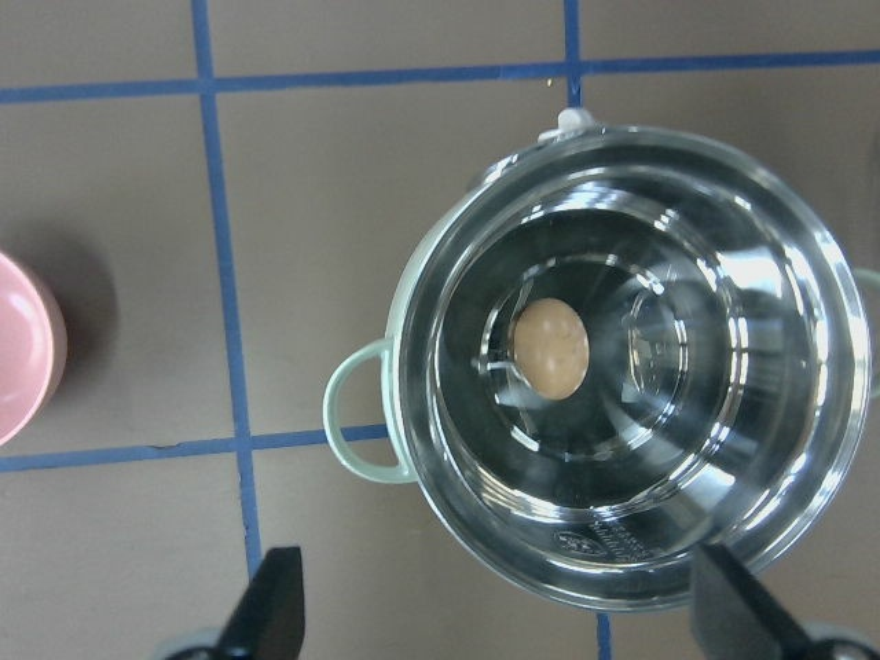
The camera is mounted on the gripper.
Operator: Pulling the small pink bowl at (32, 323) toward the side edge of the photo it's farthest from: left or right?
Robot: right
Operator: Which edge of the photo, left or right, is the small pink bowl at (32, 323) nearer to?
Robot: left
